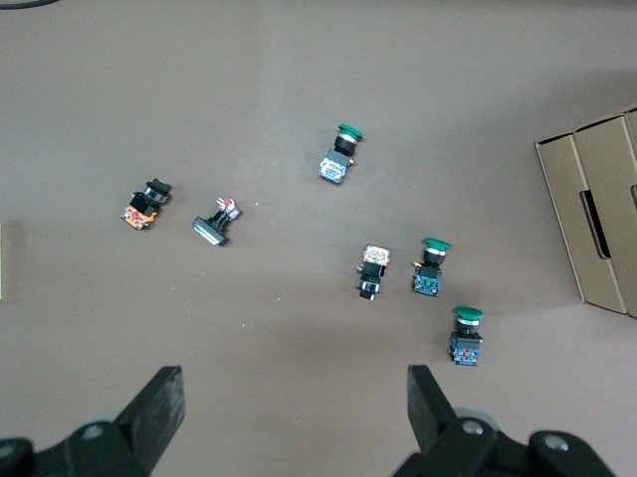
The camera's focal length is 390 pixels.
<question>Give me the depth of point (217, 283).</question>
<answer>0.581 m.</answer>
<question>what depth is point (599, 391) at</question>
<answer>0.554 m.</answer>
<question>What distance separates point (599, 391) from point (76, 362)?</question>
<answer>0.794 m.</answer>
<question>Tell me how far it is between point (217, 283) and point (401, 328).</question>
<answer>0.283 m.</answer>
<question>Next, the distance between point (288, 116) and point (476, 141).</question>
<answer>0.273 m.</answer>
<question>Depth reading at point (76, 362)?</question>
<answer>0.603 m.</answer>
